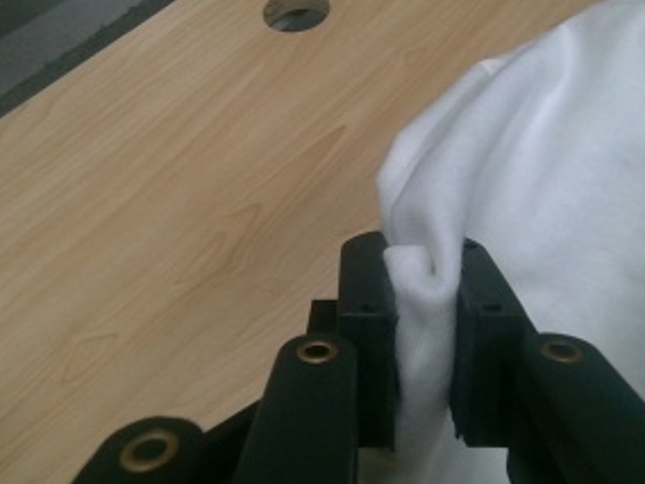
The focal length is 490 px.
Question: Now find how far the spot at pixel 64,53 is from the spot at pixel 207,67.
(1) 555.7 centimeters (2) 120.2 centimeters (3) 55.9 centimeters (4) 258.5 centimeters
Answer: 2

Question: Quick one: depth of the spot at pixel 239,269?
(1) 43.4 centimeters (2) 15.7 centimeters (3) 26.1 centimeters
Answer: 3

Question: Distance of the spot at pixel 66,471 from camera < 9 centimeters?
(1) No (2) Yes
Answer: 1

